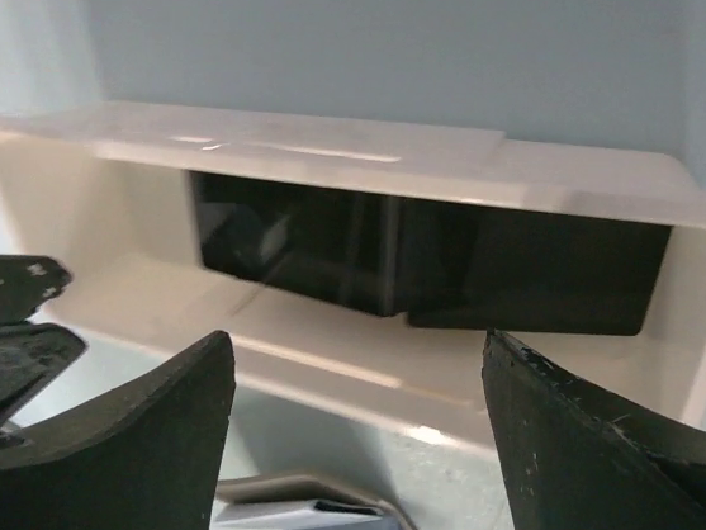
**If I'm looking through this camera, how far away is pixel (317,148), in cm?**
17 cm.

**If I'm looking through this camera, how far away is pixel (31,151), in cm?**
23 cm.

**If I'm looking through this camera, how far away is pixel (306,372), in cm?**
21 cm.

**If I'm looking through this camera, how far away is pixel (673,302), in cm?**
17 cm.

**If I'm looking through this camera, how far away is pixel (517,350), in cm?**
12 cm.

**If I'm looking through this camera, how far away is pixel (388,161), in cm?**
16 cm.

